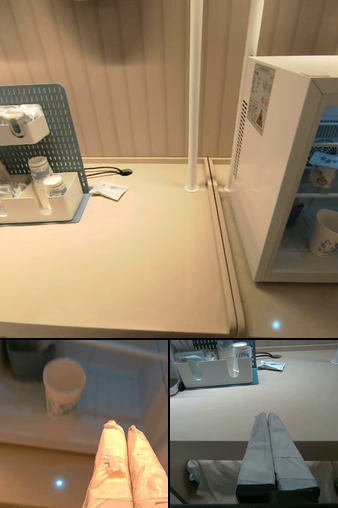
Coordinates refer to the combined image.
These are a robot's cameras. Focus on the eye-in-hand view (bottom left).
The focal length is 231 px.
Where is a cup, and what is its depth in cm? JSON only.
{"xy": [63, 385], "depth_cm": 38.4}
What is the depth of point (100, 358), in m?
0.523
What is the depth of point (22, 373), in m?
0.449
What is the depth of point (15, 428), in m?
0.420
